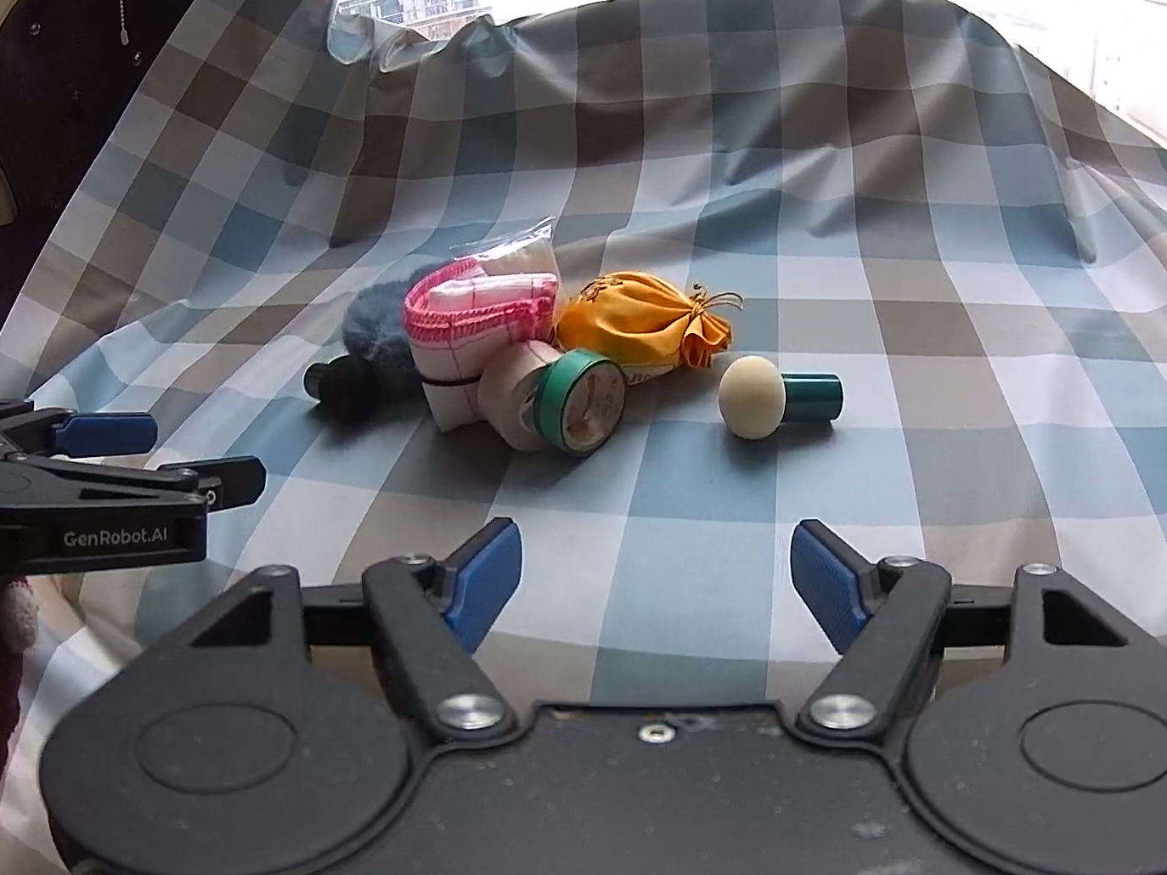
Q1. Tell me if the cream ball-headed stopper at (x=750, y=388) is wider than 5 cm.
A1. No.

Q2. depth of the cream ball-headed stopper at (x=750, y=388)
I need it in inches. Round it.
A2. About 11 in.

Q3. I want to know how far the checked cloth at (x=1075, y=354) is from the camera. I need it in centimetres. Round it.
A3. About 33 cm.

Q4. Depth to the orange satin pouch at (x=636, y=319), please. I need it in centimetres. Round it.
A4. About 32 cm.

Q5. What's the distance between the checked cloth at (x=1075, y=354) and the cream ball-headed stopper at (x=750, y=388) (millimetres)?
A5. About 216 mm.

